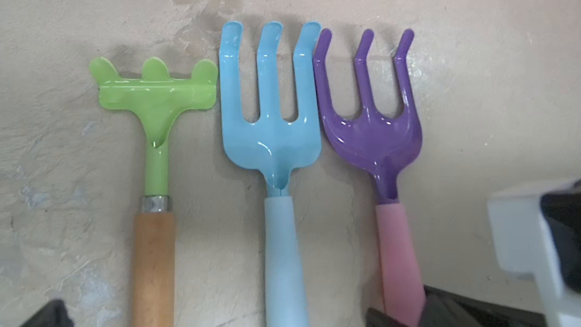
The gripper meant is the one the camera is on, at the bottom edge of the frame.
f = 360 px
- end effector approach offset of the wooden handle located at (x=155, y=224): 8.7 centimeters.
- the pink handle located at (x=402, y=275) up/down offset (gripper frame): 8.5 centimeters down.
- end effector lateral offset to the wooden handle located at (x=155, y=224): 5.2 centimeters to the left.
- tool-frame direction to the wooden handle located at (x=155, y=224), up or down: Down.
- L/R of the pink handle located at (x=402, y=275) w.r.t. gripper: Right.
